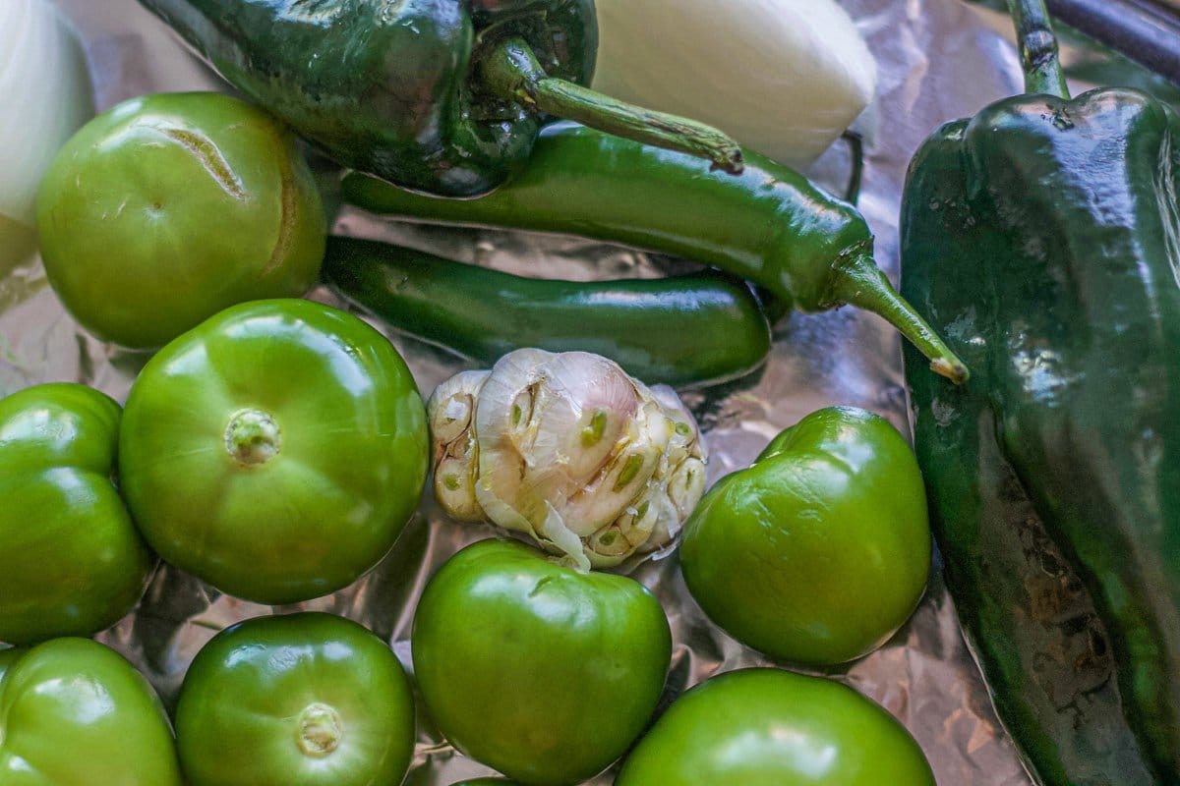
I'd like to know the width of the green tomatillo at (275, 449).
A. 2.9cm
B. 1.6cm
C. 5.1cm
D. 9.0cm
C. 5.1cm
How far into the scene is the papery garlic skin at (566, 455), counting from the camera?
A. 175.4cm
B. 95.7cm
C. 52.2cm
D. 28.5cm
D. 28.5cm
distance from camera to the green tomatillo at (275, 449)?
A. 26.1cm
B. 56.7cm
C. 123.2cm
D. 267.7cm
A. 26.1cm
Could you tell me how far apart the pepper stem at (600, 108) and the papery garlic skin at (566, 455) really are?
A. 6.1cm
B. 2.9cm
A. 6.1cm
